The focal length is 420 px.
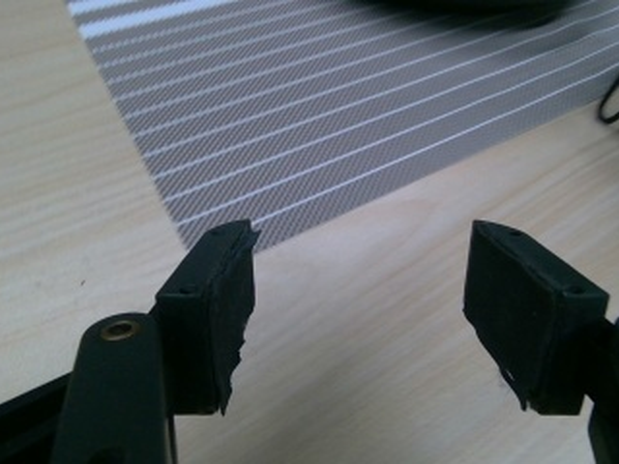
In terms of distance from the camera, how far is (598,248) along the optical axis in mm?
162

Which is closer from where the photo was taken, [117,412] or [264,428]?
[117,412]

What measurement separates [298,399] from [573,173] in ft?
0.499

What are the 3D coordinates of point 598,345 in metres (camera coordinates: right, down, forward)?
(0.049, 0.019, 0.068)

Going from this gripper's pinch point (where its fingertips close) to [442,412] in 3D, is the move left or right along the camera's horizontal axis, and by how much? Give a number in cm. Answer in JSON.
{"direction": "right", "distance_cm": 2.7}

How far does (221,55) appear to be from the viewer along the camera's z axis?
213mm

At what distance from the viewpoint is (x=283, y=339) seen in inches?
5.53

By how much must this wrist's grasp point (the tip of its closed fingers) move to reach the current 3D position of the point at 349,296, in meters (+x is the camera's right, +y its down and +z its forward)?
(0.000, 0.015, 0.036)

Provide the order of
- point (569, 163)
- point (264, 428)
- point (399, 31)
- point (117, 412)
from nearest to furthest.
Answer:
point (117, 412)
point (264, 428)
point (569, 163)
point (399, 31)

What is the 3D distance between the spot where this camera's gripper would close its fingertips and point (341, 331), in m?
0.039

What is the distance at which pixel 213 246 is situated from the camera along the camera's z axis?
0.089 metres

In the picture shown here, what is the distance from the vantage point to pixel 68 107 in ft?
0.630

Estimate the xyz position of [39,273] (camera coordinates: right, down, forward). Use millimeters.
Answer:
(-94, 15, 150)

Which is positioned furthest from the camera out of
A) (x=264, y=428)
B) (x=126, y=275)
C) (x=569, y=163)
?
(x=569, y=163)

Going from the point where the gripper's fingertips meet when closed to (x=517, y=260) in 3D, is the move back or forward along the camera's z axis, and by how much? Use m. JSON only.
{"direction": "back", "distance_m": 0.034}

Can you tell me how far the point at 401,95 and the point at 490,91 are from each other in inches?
1.81

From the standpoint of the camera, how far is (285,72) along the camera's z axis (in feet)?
0.682

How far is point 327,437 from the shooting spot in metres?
0.126

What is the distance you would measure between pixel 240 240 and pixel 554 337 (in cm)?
6.3

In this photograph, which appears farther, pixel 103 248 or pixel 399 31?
pixel 399 31

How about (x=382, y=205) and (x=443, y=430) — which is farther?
(x=382, y=205)

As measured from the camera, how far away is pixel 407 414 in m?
0.129

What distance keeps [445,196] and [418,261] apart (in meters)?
0.034

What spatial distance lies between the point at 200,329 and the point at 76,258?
10.5 centimetres

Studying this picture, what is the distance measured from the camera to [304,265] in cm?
15.5

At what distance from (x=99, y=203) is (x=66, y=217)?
12mm

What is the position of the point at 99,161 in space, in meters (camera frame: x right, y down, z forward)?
(-0.086, -0.029, 0.177)
